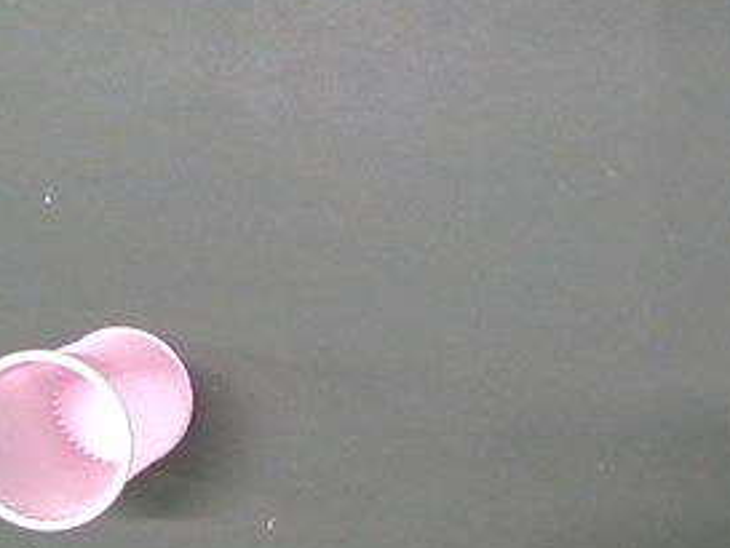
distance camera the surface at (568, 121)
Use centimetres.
The camera is 55.2 centimetres from the surface at (568, 121).
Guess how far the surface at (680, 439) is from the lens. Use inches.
Maybe 22.0 inches.
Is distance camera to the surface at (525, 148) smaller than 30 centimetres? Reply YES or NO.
NO
